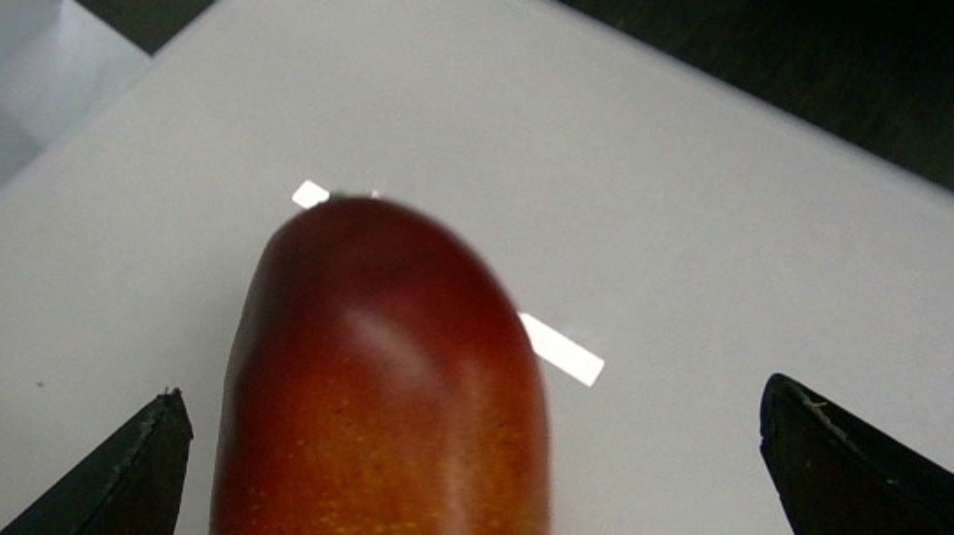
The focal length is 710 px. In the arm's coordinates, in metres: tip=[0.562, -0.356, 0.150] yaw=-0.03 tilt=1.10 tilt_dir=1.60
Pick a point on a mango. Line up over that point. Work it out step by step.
Mango: at (382, 439)
Going straight down, the gripper lands at: (474, 432)
Offset right in the image: about -0.014 m
Offset up in the image: about -0.001 m
Image right, in the arm's axes = (cos(yaw), sin(yaw)) = (cos(-0.03), sin(-0.03)) = (1.000, -0.030)
Image up, in the arm's axes = (-sin(yaw), cos(yaw)) = (0.030, 1.000)
Move = offset right * image right + offset up * image up = -0.014 * (1.000, -0.030) + (-0.001) * (0.030, 1.000) = (-0.014, -0.001) m
Goal = tip + move = (0.562, -0.356) + (-0.014, -0.001) = (0.548, -0.357) m
Distance to move = sqrt((-0.014)^2 + (-0.001)^2) = 0.014 m
Lined up before moving (within 0.02 m)? 0.014 < 0.02, so yes
